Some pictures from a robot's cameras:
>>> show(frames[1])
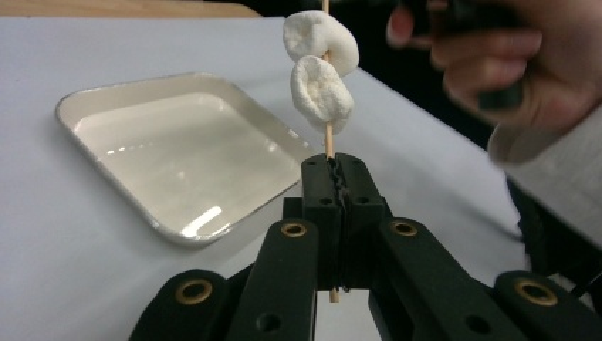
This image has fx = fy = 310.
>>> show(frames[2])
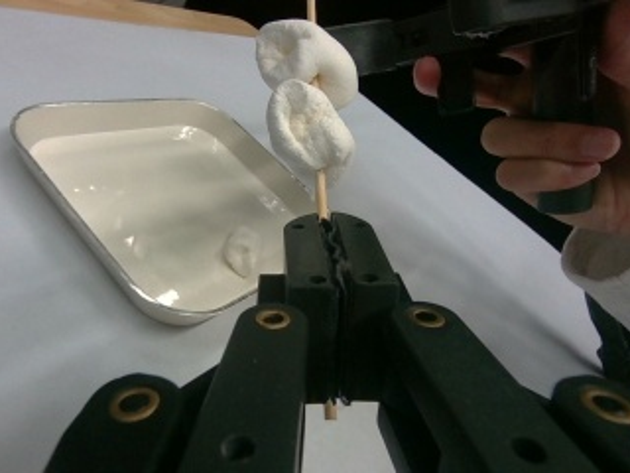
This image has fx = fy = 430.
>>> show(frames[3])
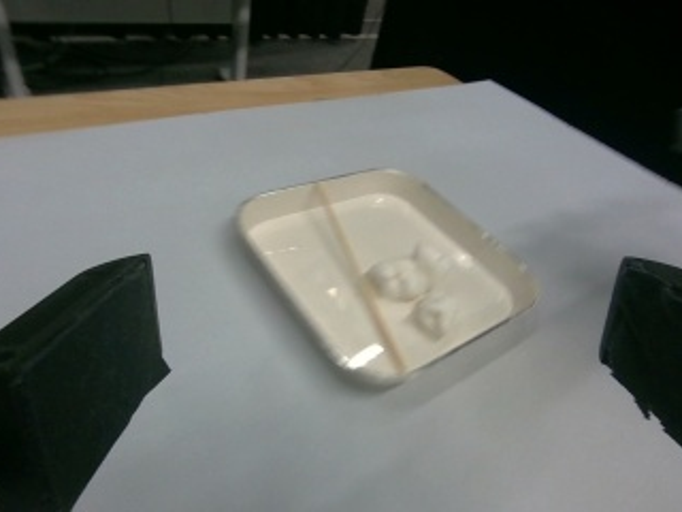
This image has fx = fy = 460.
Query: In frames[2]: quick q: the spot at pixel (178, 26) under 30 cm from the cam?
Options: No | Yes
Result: No
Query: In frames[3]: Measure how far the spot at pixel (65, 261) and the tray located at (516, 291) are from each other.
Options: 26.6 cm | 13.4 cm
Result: 26.6 cm
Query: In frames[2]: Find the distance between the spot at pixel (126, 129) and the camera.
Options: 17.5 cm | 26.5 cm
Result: 26.5 cm
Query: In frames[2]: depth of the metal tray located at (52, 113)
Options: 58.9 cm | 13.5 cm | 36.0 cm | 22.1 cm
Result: 22.1 cm
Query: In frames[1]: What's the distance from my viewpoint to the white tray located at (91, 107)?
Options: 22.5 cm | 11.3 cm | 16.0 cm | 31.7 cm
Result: 22.5 cm
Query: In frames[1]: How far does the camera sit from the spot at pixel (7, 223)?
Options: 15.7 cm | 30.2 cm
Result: 15.7 cm
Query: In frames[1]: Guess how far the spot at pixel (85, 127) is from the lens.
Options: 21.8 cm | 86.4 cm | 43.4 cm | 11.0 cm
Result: 21.8 cm
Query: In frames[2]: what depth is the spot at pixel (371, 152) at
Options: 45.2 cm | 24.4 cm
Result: 45.2 cm
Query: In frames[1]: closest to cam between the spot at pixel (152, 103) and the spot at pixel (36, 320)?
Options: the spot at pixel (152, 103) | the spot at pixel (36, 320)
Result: the spot at pixel (36, 320)
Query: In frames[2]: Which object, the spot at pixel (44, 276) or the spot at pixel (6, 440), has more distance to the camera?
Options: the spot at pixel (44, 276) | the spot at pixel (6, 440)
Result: the spot at pixel (44, 276)
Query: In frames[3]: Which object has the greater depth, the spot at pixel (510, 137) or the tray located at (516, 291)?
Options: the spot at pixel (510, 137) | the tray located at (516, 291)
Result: the spot at pixel (510, 137)
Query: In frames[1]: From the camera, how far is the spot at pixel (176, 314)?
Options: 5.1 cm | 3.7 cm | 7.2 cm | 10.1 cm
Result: 5.1 cm
